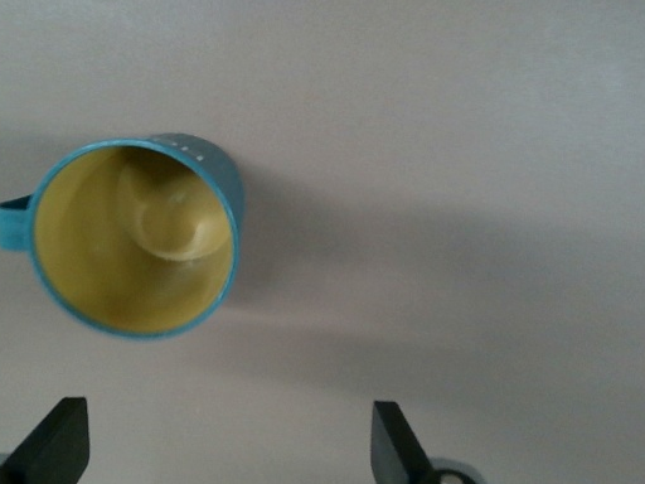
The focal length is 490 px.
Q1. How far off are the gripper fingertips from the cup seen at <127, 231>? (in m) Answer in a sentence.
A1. The separation between the fingertips and the cup seen at <127, 231> measures 0.148 meters.

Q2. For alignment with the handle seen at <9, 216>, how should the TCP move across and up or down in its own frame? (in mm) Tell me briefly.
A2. Shift 95 millimeters to the left and 62 millimeters up.

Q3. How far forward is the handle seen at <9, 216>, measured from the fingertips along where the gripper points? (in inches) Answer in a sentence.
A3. Projected onto the approach axis, the distance from the fingertips to the handle seen at <9, 216> comes to 1.8 inches.

